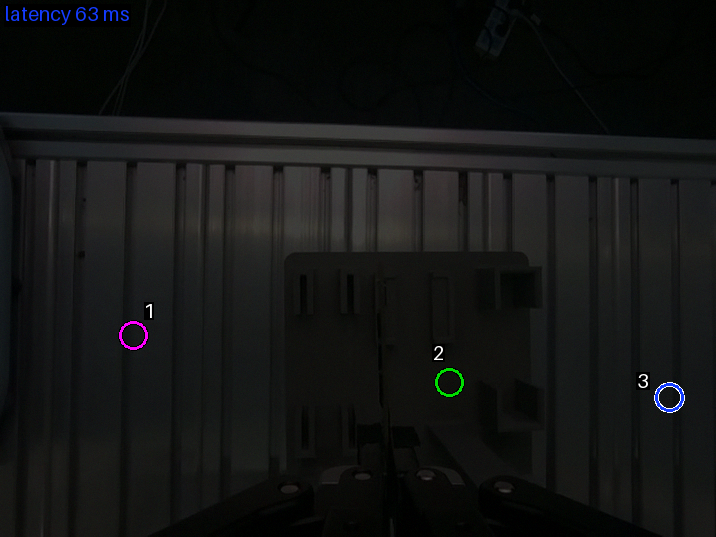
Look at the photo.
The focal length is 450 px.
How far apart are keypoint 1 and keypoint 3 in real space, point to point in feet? 1.5
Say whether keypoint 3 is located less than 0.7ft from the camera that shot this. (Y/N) N
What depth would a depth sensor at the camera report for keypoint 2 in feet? 1.2
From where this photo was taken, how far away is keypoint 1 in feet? 1.2
